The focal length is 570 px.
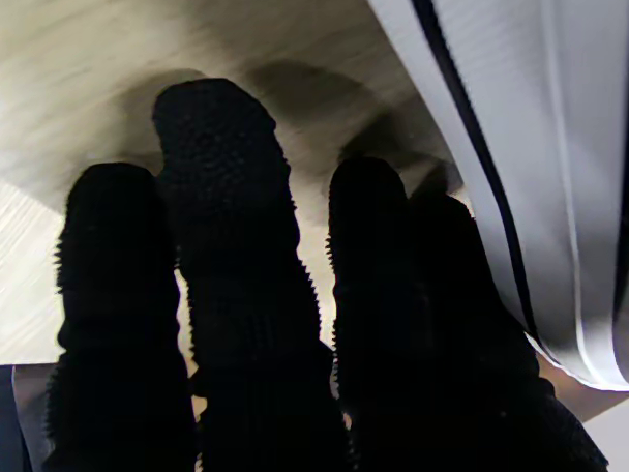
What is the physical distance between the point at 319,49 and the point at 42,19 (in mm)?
37

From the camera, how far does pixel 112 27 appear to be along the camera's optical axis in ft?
0.25

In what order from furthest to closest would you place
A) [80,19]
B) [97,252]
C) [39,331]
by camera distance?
[39,331]
[97,252]
[80,19]

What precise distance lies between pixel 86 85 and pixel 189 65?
0.047 feet

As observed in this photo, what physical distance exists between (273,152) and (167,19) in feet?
0.08

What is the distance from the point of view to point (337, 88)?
96 mm

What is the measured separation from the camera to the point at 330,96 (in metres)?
0.10

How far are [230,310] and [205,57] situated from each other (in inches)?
1.47

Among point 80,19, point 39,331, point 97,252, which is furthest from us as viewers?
point 39,331

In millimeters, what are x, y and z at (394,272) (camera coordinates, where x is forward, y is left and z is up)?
(103, -15, -6)

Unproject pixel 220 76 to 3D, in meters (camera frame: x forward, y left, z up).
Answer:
(0.087, 0.014, 0.025)

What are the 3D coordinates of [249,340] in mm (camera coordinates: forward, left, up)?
(87, 9, -15)

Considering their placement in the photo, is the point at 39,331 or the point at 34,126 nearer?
the point at 34,126

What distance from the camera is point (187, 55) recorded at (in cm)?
8.2

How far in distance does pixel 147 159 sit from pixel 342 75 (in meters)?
0.04

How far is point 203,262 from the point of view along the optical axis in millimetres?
89

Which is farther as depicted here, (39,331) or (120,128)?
(39,331)

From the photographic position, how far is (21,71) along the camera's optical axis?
7.8 centimetres

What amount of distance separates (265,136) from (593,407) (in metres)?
0.29

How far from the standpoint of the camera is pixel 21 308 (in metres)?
0.40

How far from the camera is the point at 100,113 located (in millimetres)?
88

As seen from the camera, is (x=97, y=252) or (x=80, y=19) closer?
(x=80, y=19)

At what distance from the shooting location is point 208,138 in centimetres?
8.8
